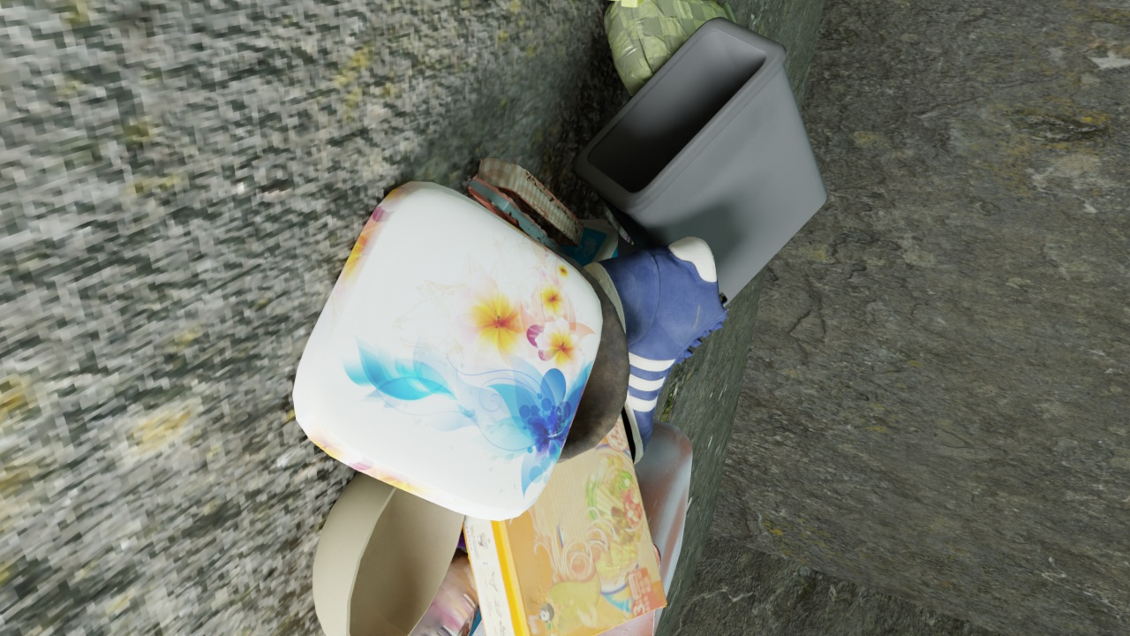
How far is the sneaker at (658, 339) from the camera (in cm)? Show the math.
Edge pixels: (590, 264), (638, 460)
Real size parallel to the image plane ≈ 18.4 cm
Size in the image = √((638 - 590)² + (460 - 264)²) = 202 px
Focal length ≈ 810 px
Depth = focal length × real size / size in the image = 810 × 18.4 / 202 = 73.8 cm
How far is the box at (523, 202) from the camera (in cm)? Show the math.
Edge pixels: (477, 171), (582, 232)
Real size parallel to the image plane ≈ 10.1 cm
Size in the image = √((582 - 477)² + (232 - 171)²) = 121 px
Depth = focal length × real size / size in the image = 810 × 10.1 / 121 = 67.6 cm
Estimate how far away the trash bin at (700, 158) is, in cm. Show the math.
Edge pixels: (782, 47), (621, 214)
Real size parallel to the image plane ≈ 22.2 cm
Size in the image = √((782 - 621)² + (214 - 47)²) = 232 px
Depth = focal length × real size / size in the image = 810 × 22.2 / 232 = 77.5 cm
